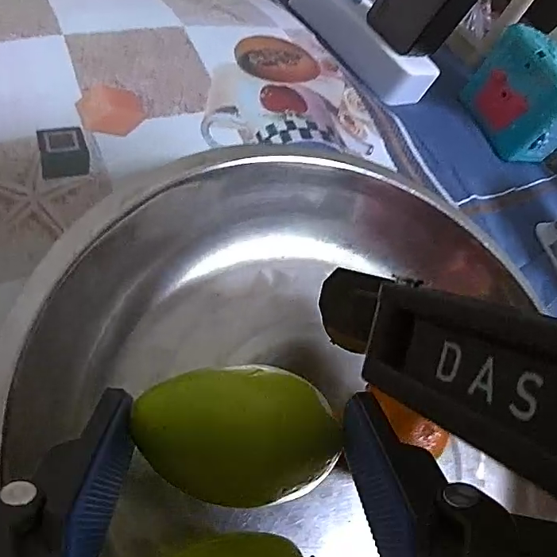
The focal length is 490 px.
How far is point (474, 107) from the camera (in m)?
0.325
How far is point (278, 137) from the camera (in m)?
0.231
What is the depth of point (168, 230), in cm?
16.2
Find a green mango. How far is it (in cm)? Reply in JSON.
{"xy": [249, 435], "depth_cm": 10.8}
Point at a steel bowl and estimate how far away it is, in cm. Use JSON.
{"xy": [200, 266], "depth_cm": 17.6}
